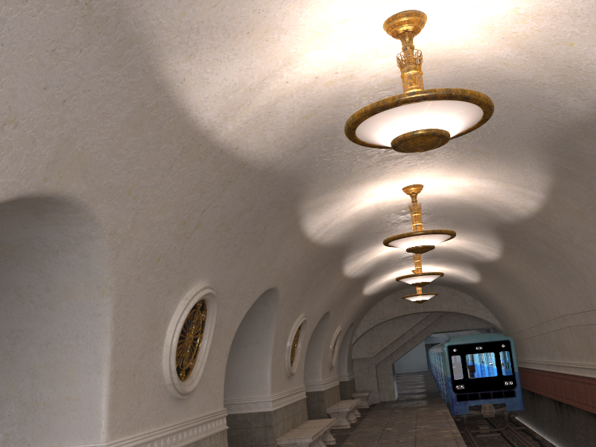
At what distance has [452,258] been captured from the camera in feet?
53.2

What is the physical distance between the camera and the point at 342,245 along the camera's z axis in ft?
37.7

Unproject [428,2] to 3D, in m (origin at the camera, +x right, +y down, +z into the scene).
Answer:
(0.87, -1.48, 4.49)

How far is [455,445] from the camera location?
11936 millimetres

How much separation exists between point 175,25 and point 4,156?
118cm

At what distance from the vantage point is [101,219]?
4.55 metres

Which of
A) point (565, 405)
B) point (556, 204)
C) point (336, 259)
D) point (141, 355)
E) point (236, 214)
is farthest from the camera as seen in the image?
point (565, 405)

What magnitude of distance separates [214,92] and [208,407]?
444cm

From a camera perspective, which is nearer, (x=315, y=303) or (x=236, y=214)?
(x=236, y=214)

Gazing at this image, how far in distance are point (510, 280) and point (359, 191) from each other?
7.93m

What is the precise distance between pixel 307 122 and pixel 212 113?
1.34m

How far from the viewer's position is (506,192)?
9093 mm

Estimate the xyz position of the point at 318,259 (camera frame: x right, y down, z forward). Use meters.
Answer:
(0.35, 0.62, 11.18)

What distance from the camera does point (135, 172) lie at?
4.59 metres

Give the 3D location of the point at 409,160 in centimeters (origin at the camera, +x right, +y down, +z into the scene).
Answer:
(135, -77, 805)

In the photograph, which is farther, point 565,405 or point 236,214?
point 565,405

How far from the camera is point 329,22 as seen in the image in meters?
4.51

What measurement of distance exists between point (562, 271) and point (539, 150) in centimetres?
479

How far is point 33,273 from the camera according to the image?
196 inches

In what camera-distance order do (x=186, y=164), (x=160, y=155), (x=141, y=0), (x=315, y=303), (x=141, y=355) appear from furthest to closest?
(x=315, y=303) → (x=141, y=355) → (x=186, y=164) → (x=160, y=155) → (x=141, y=0)

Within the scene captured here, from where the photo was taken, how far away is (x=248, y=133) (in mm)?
5500

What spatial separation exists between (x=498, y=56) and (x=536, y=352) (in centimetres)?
1403
